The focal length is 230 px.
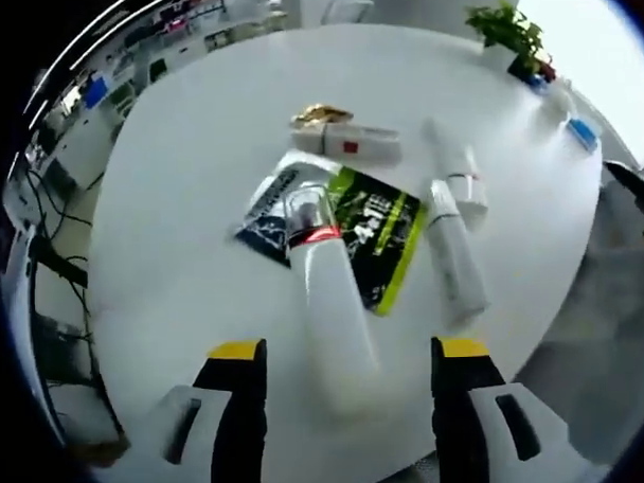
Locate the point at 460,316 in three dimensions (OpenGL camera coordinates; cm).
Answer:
(11.7, -6.4, -15.8)

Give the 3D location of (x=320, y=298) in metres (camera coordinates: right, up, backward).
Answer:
(-0.001, -0.035, -0.138)

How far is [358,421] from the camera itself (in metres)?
0.129

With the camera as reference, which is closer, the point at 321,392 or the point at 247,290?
the point at 321,392

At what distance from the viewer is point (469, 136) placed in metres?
0.260

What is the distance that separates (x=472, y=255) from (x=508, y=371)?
12.4cm

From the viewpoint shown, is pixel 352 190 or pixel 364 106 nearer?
pixel 352 190

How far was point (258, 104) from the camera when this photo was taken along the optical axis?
30.7 cm

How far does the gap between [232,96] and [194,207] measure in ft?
0.839

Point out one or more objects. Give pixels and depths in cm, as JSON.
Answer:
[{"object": "broad white oval desk", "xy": [193, 196], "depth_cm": 22.9}]

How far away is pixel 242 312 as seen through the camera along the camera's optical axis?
0.563ft

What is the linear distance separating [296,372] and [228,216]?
0.157 m

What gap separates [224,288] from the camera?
0.181 m

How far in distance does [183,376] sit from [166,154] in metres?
0.311

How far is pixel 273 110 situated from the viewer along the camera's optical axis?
29.3cm

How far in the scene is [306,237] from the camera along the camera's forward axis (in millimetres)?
154

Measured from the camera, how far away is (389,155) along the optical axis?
0.228 metres

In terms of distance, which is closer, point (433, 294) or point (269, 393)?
point (269, 393)
